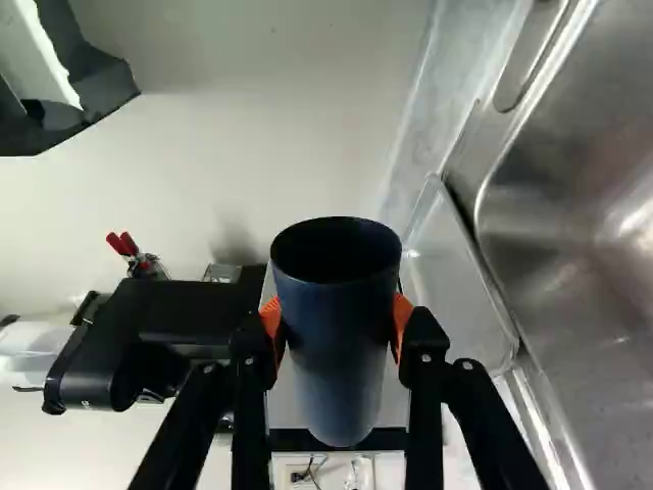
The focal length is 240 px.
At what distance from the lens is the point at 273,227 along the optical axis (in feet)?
1.986

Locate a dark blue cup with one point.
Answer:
[342,316]

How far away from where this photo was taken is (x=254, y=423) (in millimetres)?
96

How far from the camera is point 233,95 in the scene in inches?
15.26

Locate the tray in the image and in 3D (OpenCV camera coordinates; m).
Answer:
(454, 276), at (0.190, 0.032, 0.388)

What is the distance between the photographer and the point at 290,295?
104 mm

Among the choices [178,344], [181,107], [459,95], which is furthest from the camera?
[178,344]

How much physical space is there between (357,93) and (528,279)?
364 mm

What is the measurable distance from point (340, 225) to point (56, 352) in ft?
1.890

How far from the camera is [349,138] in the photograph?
1.443ft

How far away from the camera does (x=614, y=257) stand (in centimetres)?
31.2

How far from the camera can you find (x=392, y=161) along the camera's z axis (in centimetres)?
45.5

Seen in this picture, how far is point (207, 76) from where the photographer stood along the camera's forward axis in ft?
1.207

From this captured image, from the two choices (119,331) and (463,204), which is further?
(119,331)

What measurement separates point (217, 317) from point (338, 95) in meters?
0.454

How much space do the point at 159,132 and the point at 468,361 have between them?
0.559m

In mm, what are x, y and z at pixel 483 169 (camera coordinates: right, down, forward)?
(206, -119, 337)

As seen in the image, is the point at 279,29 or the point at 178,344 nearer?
the point at 279,29

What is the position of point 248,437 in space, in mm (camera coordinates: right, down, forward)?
(-32, 68, 91)
